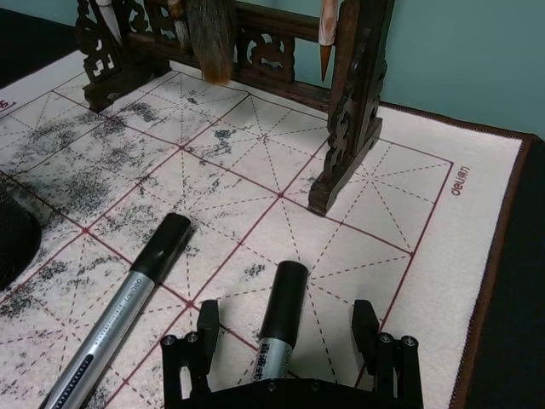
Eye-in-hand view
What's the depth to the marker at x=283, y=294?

about 181 mm

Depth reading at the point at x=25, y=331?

about 190 mm

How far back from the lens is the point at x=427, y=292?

about 193 mm

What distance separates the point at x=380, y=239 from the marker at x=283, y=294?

about 80 mm

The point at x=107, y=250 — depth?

about 223 mm

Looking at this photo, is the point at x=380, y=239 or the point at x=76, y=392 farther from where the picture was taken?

the point at x=380, y=239

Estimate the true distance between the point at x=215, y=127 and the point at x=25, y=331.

about 204 mm

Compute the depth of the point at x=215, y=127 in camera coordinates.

about 305 mm

